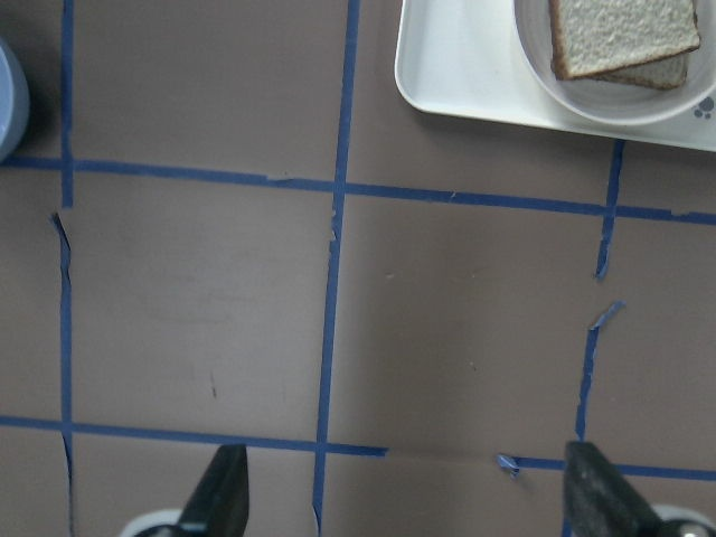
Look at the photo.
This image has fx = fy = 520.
the plate at column 610, row 103 above/below tool axis (wrist cam) ... 0.167 m up
the bread at column 600, row 36 above/below tool axis (wrist cam) ... 0.213 m up
the plate at column 610, row 103 lateral offset from the fingertips ... 0.198 m right
the bread at column 600, row 36 offset left or right of the fingertips ... 0.174 m right
forward gap from the jaw tips along the gripper's axis to the bread at column 600, row 36 ... 0.275 m
